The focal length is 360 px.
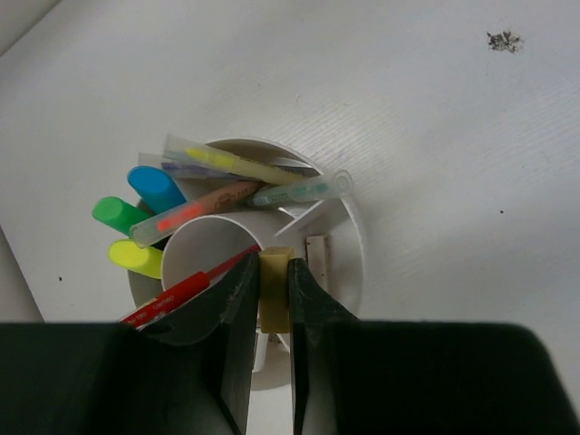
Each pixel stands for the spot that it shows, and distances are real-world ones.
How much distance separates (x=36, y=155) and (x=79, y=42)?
120mm

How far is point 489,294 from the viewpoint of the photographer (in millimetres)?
251

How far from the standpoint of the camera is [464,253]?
254mm

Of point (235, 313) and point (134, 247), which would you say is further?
point (134, 247)

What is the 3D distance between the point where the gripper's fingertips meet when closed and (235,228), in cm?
7.0

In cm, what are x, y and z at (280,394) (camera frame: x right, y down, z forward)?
(-0.5, 14.5, 29.8)

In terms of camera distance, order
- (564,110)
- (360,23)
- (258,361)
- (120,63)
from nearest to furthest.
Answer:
1. (258,361)
2. (564,110)
3. (360,23)
4. (120,63)

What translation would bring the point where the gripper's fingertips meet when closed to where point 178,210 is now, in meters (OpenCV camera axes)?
(-0.051, -0.024, 0.037)

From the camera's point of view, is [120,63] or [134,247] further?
[120,63]

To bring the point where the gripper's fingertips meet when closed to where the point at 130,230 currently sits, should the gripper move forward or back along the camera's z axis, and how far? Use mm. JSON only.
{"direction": "forward", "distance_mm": 24}

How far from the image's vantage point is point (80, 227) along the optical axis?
34.5 centimetres

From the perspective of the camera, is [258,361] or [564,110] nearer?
[258,361]

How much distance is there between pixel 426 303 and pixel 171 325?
0.755 ft

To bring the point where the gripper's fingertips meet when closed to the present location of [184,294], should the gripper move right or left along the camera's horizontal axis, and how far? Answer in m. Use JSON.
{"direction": "left", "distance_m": 0.046}

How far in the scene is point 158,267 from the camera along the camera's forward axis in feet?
0.62

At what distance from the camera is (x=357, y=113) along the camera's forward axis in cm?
27.0

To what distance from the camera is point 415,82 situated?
25.7 cm

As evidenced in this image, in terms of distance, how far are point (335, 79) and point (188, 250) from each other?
0.573 ft

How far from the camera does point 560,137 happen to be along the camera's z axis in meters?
0.23

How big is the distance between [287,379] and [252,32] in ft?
0.86

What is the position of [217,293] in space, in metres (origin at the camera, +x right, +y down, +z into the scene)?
(-0.020, 0.020, 0.101)

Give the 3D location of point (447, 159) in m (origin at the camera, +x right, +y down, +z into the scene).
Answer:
(0.116, -0.046, 0.254)

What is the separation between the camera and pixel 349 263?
0.28 m

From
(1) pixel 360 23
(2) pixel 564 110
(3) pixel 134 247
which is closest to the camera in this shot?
(3) pixel 134 247

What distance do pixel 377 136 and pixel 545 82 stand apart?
0.11 meters

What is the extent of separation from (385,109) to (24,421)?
0.27 m

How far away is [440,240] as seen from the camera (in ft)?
0.85
